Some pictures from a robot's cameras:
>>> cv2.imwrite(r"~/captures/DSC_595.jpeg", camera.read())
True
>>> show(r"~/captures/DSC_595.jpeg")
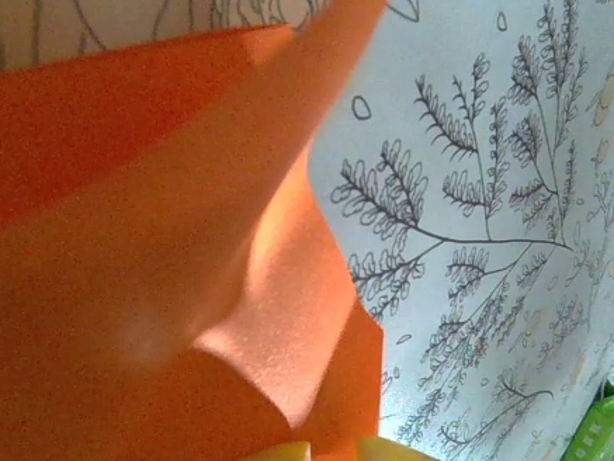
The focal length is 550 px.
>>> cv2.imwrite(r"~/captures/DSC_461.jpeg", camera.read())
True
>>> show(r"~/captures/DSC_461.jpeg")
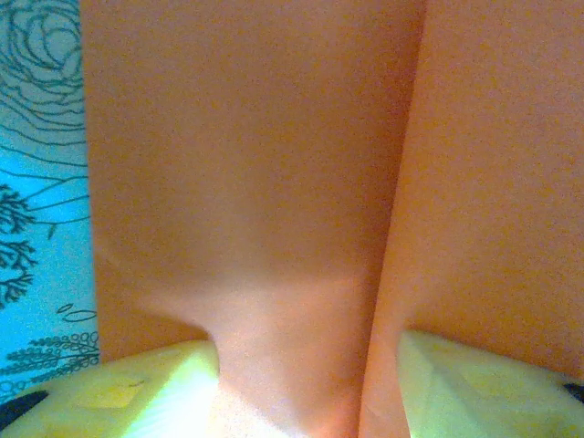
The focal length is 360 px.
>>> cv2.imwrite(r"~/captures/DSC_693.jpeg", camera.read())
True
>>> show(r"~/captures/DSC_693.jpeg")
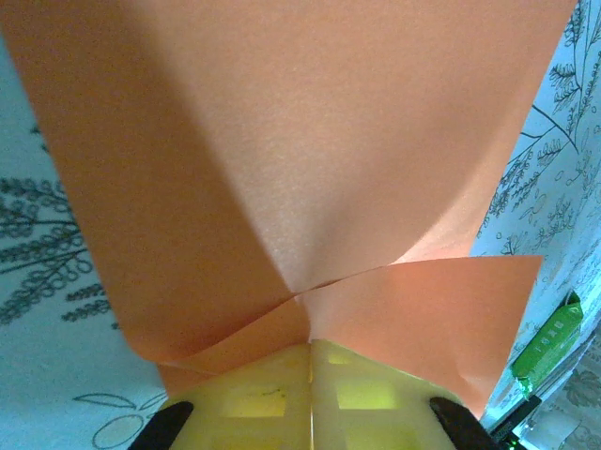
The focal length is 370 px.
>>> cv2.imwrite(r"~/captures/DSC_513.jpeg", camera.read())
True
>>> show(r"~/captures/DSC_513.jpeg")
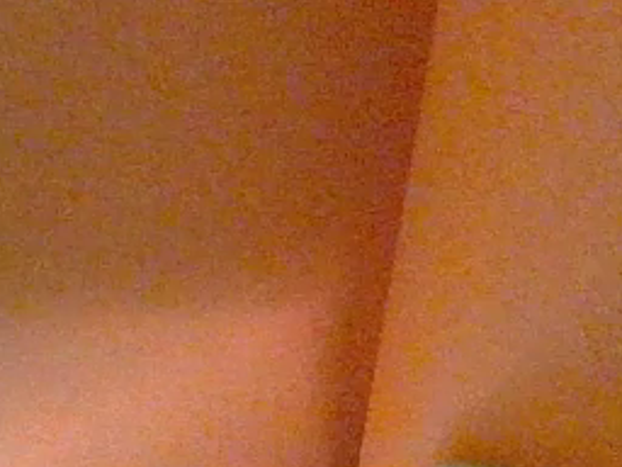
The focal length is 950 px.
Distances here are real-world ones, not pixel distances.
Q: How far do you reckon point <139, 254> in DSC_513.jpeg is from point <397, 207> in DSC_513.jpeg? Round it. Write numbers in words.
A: one inch
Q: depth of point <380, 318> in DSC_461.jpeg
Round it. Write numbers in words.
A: four inches
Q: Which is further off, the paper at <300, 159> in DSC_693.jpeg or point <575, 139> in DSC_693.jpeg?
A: point <575, 139> in DSC_693.jpeg
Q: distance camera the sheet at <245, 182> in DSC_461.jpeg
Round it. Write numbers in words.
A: three inches
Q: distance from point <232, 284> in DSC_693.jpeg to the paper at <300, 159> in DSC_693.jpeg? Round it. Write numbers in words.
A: one inch
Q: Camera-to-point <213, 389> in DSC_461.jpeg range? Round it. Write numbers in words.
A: four inches
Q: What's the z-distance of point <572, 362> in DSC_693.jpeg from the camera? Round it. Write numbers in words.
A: twenty inches
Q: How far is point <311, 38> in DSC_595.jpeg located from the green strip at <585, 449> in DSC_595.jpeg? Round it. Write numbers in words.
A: twelve inches
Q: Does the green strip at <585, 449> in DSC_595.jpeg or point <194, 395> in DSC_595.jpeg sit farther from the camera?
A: the green strip at <585, 449> in DSC_595.jpeg
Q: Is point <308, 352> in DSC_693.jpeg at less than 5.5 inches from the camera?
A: yes
